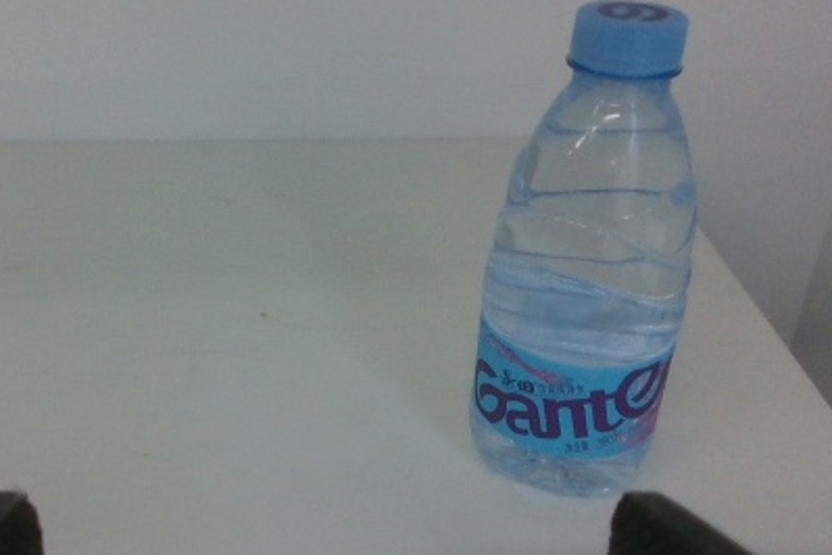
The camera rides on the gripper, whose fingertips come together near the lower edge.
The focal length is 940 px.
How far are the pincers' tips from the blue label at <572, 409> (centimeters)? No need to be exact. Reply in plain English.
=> The distance from the fingertips to the blue label at <572, 409> is 22cm.
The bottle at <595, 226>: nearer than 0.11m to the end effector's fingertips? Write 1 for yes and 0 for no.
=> 0
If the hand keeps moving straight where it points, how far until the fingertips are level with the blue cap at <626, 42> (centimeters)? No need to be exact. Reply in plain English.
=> The approach-axis offset between the TCP and the blue cap at <626, 42> is 17cm.
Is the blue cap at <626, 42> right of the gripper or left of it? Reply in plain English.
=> From the hand's current position, the blue cap at <626, 42> is to the right.
